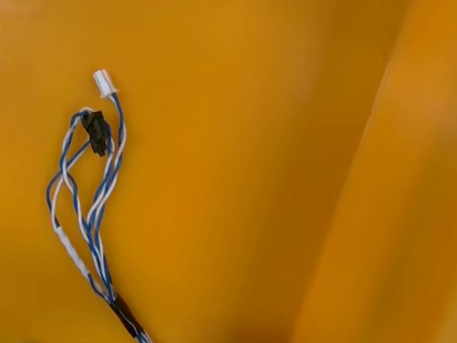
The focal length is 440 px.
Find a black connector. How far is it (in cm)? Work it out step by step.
Position in the image: (98, 132)
Edge pixels: (90, 112), (106, 152)
Span in the image = sqrt((106 - 90)^2 + (152 - 112)^2) = 43 px
Actual span ≈ 1.4 cm
Distance from the camera = focal length * actual span / span in the image = 440 * 1.4 / 43 = 14.3 cm
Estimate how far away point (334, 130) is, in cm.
15.9
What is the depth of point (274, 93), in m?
0.153
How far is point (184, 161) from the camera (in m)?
0.157
